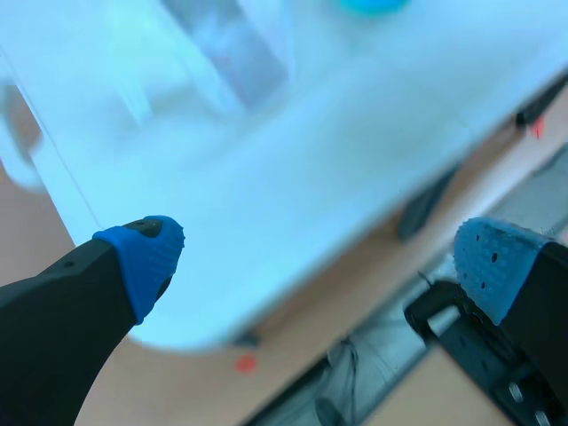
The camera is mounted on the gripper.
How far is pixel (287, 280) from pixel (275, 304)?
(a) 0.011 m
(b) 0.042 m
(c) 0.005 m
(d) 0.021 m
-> d
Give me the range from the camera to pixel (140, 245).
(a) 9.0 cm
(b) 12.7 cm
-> a
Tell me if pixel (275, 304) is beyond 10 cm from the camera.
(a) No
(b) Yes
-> b
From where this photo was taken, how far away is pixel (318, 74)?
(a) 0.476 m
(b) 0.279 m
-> b
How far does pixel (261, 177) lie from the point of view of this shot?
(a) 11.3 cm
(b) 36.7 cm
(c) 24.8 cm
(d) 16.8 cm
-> c
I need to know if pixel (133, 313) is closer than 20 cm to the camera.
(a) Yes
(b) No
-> a
